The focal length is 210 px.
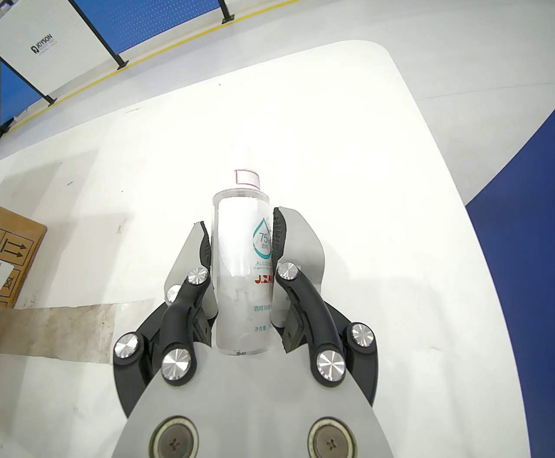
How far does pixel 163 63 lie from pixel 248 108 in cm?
256.3

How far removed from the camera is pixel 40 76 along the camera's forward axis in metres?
2.494

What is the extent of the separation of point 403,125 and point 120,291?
28.6 centimetres

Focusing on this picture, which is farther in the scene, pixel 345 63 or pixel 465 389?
pixel 345 63

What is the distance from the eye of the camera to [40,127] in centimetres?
241.6

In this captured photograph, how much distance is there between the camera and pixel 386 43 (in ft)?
4.009

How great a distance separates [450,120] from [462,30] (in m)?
0.865

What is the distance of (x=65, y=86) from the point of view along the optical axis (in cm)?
265.9

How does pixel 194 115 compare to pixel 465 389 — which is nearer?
pixel 465 389

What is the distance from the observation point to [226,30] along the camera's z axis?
6.382 ft

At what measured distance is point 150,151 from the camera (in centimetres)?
26.2

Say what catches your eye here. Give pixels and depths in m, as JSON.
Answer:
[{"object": "bottle", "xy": [239, 269], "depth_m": 0.100}]

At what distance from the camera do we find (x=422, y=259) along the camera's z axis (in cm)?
12.6

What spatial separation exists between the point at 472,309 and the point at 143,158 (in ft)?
1.099

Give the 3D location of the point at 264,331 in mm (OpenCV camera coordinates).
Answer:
(0, 52, 101)

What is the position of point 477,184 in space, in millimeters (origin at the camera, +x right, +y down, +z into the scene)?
(837, -157, 745)

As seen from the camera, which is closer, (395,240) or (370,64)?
(395,240)

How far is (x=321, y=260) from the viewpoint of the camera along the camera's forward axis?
93mm
